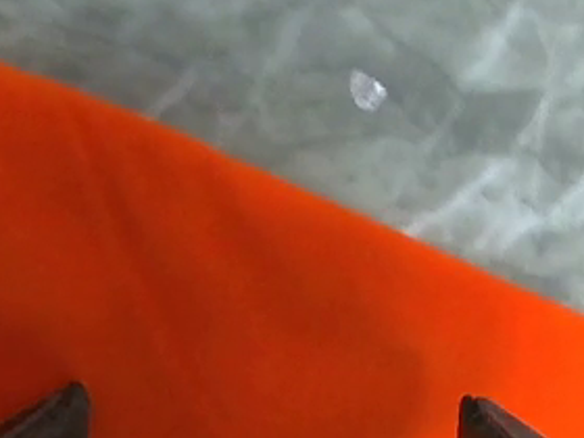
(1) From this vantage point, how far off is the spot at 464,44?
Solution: About 16.5cm
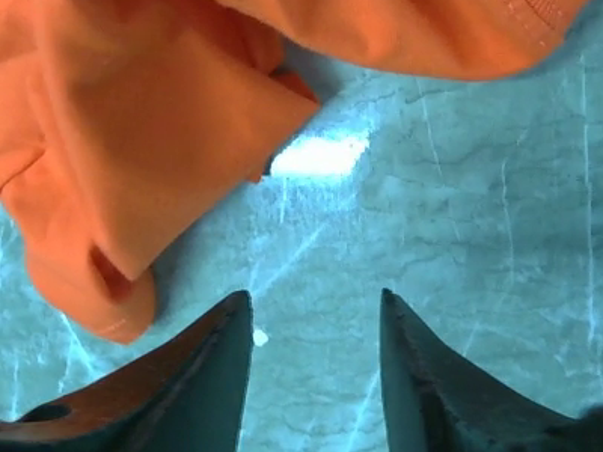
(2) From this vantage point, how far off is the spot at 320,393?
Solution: About 22.3cm
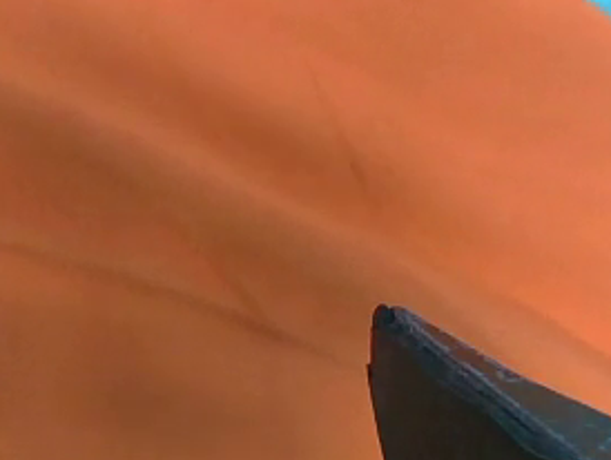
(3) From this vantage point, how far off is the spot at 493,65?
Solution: About 22.3cm
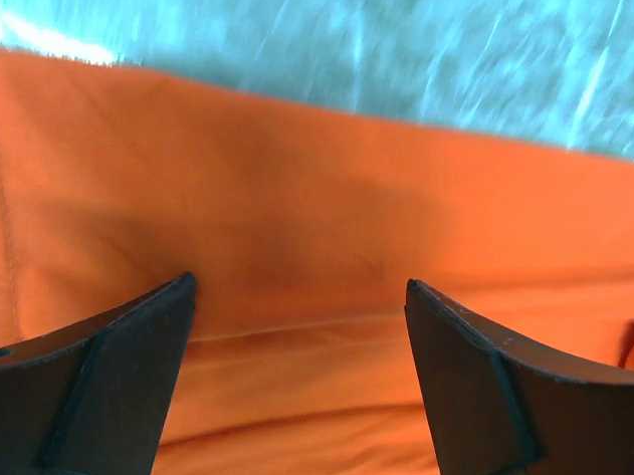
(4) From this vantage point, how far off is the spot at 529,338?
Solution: About 9.0cm
